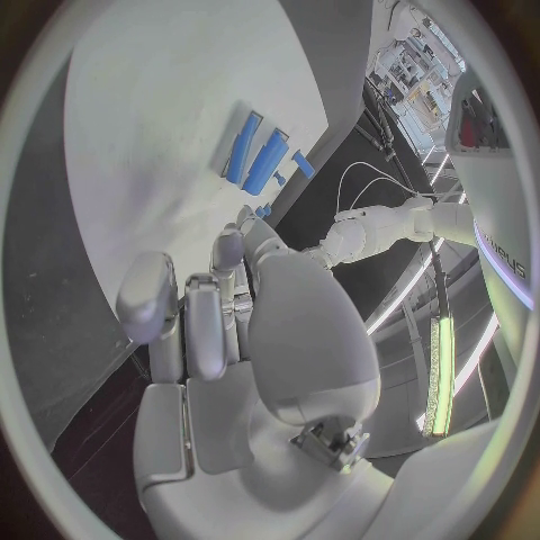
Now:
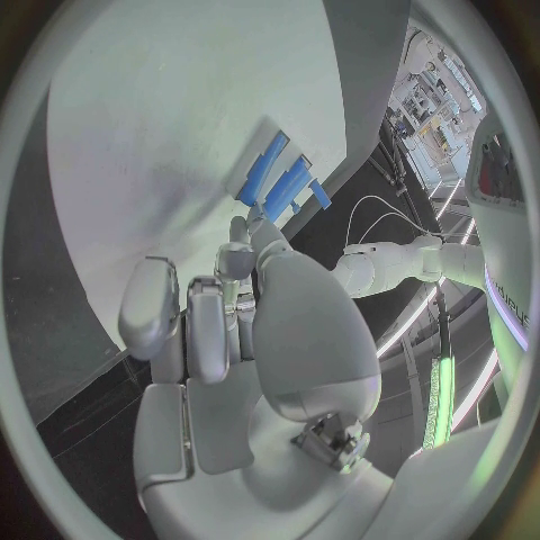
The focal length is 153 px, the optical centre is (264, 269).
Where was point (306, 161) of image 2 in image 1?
[282, 134]
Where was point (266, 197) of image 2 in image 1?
[248, 171]
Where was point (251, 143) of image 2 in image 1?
[229, 126]
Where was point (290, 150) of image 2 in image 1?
[265, 126]
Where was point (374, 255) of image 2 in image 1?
[364, 220]
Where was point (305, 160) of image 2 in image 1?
[281, 133]
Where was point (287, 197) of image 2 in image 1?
[268, 168]
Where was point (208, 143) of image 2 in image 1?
[192, 132]
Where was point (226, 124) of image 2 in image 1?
[206, 114]
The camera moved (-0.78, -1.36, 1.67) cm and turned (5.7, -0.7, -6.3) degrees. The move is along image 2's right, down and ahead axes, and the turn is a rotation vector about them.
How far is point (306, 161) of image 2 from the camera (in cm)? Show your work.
Same point in image 1: (282, 134)
Lens distortion: too large to triangulate
Depth by eye ~ 13.2 cm
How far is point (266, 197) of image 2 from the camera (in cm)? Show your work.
Same point in image 1: (248, 171)
Lens distortion: too large to triangulate
Depth by eye ~ 14.6 cm
